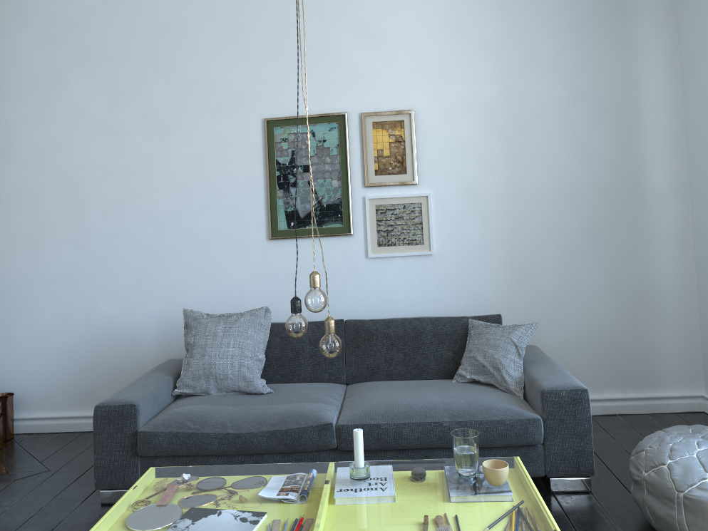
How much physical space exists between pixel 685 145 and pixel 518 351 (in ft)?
6.12

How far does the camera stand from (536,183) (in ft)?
13.4

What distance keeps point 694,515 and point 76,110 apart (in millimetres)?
4117

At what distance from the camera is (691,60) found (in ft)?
12.5

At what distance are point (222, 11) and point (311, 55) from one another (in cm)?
69

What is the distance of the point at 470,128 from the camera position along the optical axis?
4.08m

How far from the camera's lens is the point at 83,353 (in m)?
4.31

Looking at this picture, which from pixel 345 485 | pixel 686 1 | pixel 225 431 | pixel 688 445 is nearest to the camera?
pixel 688 445

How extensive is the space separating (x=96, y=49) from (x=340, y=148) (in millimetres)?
1819

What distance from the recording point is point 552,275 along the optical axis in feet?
13.5

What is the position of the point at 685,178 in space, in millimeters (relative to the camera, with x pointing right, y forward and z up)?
(2145, 4028, 562)

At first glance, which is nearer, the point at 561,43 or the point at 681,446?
the point at 681,446

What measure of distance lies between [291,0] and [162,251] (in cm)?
190

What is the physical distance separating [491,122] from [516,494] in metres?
9.02

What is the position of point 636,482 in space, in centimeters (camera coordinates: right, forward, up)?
(114, 266, -87)

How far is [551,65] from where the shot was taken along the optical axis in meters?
4.02

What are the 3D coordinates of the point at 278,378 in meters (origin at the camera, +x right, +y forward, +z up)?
(-0.44, 3.79, -0.66)

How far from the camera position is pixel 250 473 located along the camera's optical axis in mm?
12175

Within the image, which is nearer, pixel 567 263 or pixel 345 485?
pixel 567 263

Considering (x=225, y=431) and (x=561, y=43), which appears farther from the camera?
(x=561, y=43)

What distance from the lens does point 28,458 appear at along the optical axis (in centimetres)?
387

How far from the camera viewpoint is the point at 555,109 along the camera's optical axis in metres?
4.04

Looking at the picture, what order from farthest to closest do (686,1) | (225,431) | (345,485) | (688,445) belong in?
(345,485), (686,1), (225,431), (688,445)
